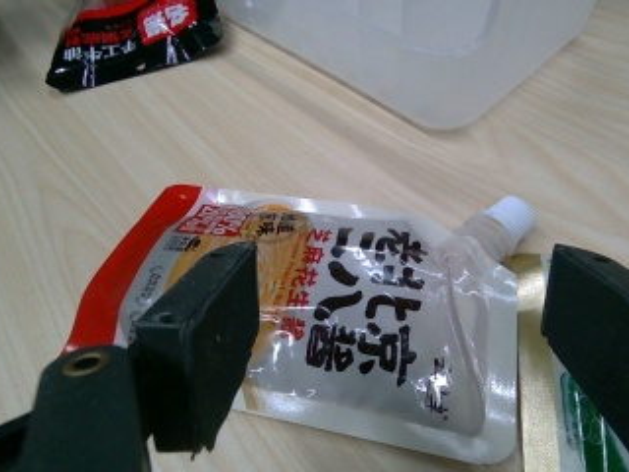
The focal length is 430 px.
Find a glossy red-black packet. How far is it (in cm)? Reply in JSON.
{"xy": [126, 38], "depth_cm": 28.5}
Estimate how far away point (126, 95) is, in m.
0.266
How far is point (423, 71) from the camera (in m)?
0.179
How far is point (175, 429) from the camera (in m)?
0.066
